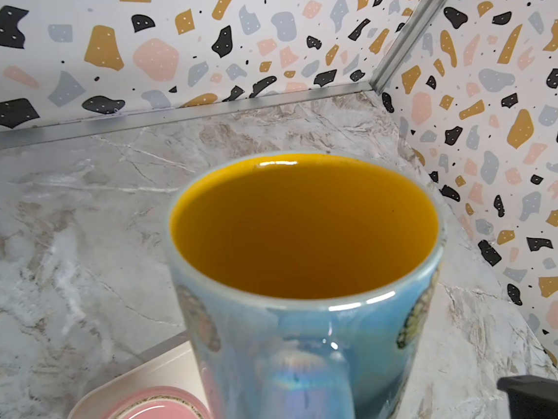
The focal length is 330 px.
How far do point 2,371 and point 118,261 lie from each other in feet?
0.43

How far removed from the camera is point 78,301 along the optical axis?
35.5 centimetres

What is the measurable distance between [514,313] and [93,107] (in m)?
0.77

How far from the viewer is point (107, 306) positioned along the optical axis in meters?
0.36

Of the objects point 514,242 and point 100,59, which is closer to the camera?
point 100,59

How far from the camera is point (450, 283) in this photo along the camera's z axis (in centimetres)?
55.6

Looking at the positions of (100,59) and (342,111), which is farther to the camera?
(342,111)

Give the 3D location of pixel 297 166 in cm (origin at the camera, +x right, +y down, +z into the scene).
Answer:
(0.8, -1.4, 13.0)

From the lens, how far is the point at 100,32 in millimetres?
412

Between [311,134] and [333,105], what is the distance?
10.3 cm

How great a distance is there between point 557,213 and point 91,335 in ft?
2.48

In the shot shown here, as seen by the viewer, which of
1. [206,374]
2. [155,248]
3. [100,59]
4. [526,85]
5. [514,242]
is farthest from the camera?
[514,242]

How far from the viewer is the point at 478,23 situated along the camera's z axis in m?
0.61

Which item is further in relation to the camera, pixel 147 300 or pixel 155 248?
pixel 155 248

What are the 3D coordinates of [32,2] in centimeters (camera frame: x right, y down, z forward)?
(-22.2, -17.3, 36.1)

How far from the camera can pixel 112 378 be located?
329 mm

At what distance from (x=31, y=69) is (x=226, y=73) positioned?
23.8 cm

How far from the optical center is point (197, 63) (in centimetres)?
51.0

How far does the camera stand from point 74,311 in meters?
0.35

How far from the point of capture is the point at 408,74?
0.74 metres

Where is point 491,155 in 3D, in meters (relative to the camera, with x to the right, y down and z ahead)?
(0.433, -0.100, 0.639)

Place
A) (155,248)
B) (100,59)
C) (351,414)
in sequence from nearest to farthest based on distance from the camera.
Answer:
(351,414) < (155,248) < (100,59)

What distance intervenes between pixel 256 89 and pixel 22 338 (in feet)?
1.53
